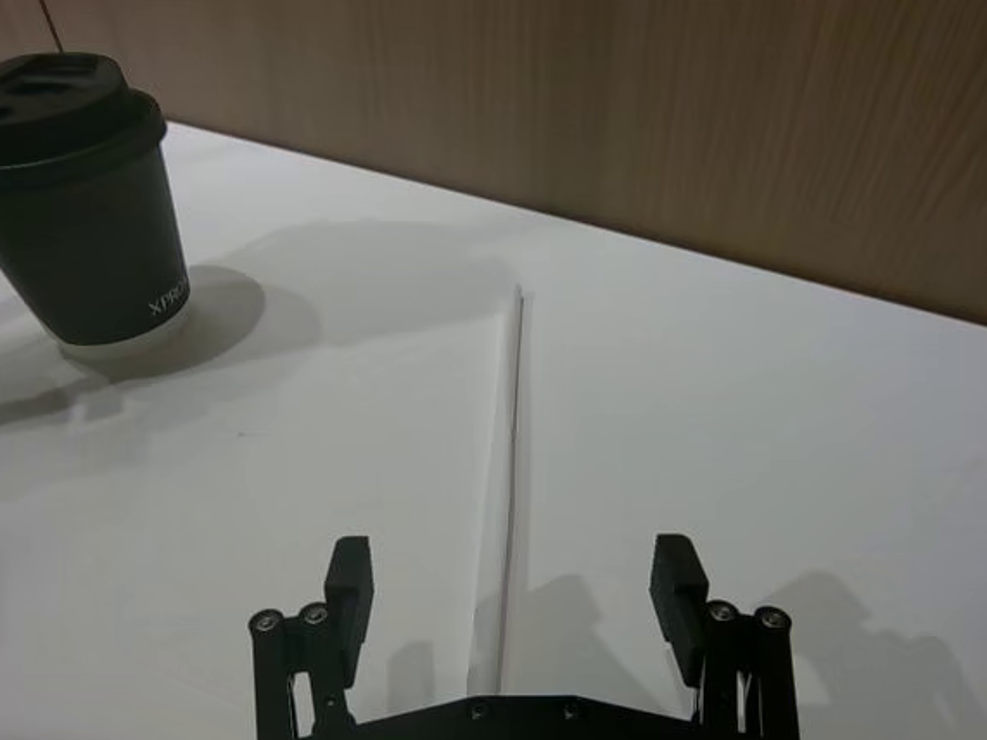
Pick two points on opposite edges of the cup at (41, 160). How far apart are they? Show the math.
Physical size ≈ 12.8 cm
Edge pixels: (27, 56), (69, 353)
Apparent size = √((69 − 27)² + (353 − 56)²) = 300 px
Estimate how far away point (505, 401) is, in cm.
30.0
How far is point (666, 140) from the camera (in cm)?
33.4
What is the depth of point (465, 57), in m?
0.353
